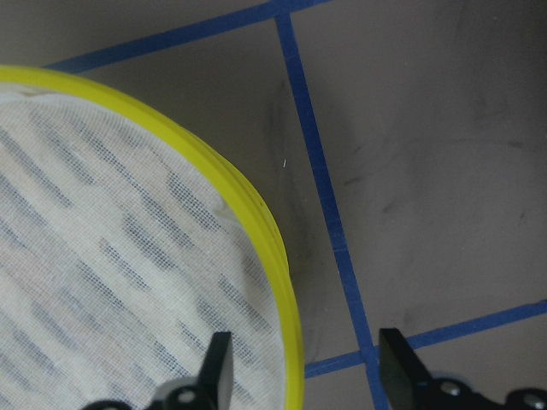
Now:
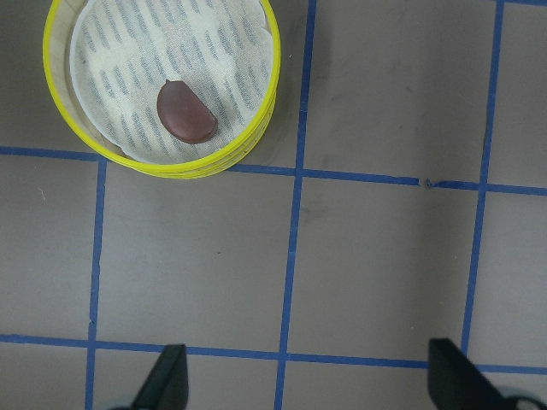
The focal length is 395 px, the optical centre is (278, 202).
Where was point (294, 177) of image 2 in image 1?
[364, 365]
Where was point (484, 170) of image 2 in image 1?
out of view
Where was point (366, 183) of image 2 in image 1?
[490, 331]
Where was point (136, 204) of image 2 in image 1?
out of view
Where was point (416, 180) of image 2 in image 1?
out of view
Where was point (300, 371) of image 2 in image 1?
out of view
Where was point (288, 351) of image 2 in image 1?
out of view
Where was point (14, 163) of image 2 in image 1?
out of view
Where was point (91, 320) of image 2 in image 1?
out of view
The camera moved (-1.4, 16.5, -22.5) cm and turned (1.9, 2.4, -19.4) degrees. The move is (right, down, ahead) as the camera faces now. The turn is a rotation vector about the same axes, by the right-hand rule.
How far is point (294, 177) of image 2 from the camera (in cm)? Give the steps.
In image 1: (364, 365)
Lens distortion: small
With the camera's turn undone = (364, 365) rotated by (-1.9, -2.4, 19.4) degrees = (287, 396)
Disparity in y = 396 - 177 = 219 px
Pixels from centre = 396 - 202 = 194 px
Depth = (focal length * move down - pixels from centre * move ahead) / disparity = (395 * 16.5 - 194 * (-22.5)) / 219 = (6517.5 - (-4365)) / 219 = 10882.5 / 219 = 49.7 cm
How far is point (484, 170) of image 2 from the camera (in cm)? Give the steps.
In image 1: out of view, so can't triangulate
Depth ≈ 50.3 cm
